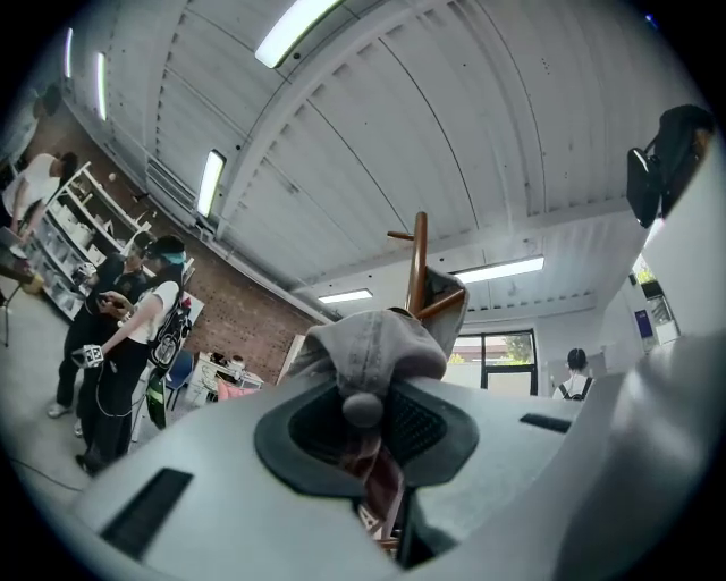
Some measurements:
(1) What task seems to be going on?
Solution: The gripper seems to be handling a grey cloth item at a wooden stand.
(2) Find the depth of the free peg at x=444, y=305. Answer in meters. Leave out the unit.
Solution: 0.27
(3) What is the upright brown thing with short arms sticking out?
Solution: It looks like a wooden coat stand.
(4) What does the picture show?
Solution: A fisheye view of a workshop-like room with a gripper in front of a wooden stand draped with cloth items, and several people in the background.
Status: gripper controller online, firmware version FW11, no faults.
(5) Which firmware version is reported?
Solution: FW11
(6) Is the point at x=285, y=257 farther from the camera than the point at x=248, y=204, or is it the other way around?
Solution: point at x=285, y=257
